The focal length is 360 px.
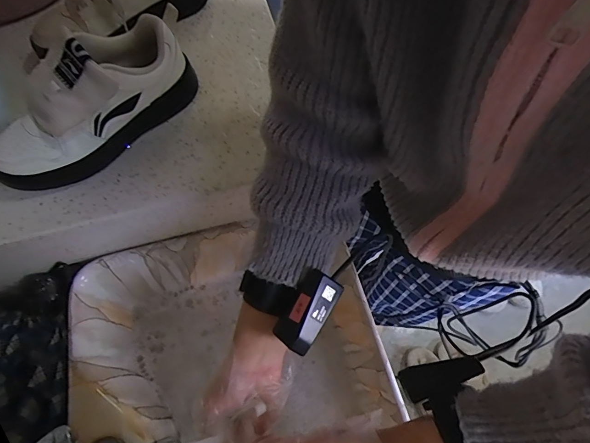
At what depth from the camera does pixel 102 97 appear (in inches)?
14.65

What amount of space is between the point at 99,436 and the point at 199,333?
0.540 ft

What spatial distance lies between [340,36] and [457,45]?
78 millimetres

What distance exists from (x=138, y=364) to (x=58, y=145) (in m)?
0.306

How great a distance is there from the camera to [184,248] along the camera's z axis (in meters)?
0.491

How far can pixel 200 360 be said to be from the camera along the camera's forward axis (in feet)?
1.630

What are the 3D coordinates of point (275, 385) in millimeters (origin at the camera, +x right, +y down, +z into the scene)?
(-19, 157, 345)

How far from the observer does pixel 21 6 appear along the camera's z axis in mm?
518

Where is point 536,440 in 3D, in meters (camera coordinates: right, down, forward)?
(0.166, 0.151, 0.254)

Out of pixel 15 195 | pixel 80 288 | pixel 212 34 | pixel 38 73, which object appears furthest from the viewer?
pixel 212 34

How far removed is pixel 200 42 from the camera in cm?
51.5

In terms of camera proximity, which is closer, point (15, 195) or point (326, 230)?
point (326, 230)

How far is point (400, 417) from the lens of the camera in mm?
402

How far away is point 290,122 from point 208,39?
0.981 ft

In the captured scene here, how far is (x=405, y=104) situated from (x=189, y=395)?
44.2 centimetres

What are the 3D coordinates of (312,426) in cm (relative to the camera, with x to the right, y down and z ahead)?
(2.2, 26.3, 46.4)

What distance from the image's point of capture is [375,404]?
43.7cm

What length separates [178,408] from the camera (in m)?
0.468

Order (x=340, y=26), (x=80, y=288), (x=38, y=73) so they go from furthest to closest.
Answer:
(x=80, y=288) > (x=38, y=73) > (x=340, y=26)

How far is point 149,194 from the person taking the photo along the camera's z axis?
1.363 feet

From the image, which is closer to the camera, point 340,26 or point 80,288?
point 340,26

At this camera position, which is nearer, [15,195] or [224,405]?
[224,405]

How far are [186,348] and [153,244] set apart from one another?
0.154 meters
